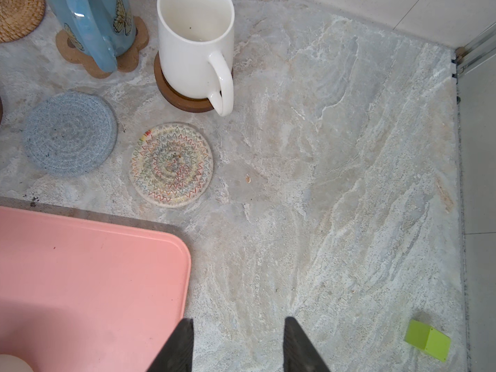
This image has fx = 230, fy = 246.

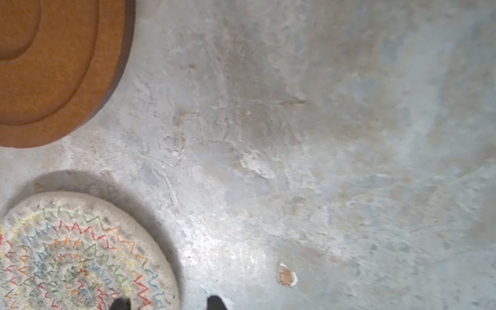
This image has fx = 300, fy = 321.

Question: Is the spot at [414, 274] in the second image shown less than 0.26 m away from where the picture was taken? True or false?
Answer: True

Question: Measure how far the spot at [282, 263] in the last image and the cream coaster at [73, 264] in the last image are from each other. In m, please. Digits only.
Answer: 0.099

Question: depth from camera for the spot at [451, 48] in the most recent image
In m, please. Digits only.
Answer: 0.116

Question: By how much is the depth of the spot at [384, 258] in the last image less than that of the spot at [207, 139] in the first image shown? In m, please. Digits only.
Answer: 0.182

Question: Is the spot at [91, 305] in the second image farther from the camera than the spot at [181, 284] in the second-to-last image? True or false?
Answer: False

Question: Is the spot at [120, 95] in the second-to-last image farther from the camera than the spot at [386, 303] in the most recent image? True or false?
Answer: True

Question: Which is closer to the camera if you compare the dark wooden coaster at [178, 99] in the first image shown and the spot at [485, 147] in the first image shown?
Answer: dark wooden coaster at [178, 99] in the first image shown

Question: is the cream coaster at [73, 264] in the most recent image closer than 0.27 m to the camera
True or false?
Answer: True

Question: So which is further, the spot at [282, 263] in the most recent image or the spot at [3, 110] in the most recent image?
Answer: spot at [282, 263] in the most recent image

